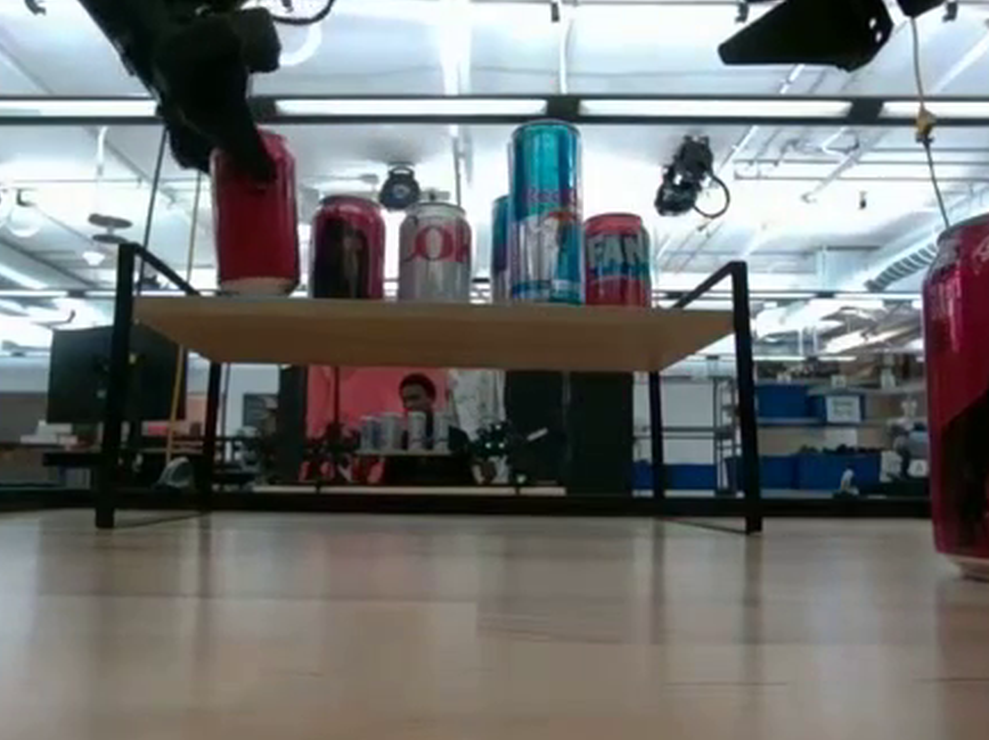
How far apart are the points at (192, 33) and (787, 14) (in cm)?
37.3
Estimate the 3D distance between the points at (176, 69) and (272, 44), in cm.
11.4
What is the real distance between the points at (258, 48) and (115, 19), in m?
0.10
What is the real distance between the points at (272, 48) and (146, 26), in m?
0.09
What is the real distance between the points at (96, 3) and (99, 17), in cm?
0.9
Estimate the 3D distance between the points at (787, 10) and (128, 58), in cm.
46.1
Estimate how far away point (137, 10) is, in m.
0.55
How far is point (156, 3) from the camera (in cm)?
55.4
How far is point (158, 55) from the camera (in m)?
0.49
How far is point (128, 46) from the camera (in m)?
0.55
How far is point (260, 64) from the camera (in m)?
0.62
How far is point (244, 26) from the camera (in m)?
0.57
